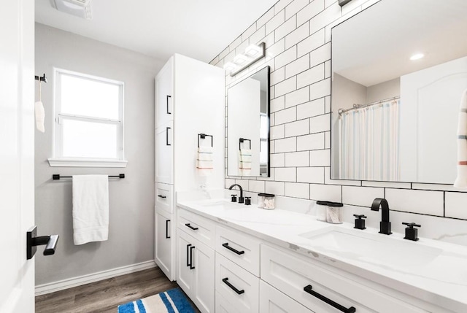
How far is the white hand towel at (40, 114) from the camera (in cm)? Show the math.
Opposite edges: (39, 100), (40, 132)
Physical size: about 21.3 cm
Size in the image = sqrt((40 - 39)^2 + (132 - 100)^2) = 32 px
Focal length: about 230 px
Depth = focal length * physical size / size in the image = 230 * 21.3 / 32 = 153.1 cm
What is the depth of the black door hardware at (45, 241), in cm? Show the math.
Opposite edges: (31, 227), (31, 258)
Physical size: about 8.9 cm
Size in the image = 258 - 227 = 31 px
Depth = focal length * physical size / size in the image = 230 * 8.9 / 31 = 66.0 cm
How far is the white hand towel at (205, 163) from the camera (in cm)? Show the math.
Opposite edges: (204, 146), (204, 175)
Physical size: about 30.6 cm
Size in the image = 175 - 146 = 29 px
Depth = focal length * physical size / size in the image = 230 * 30.6 / 29 = 242.7 cm
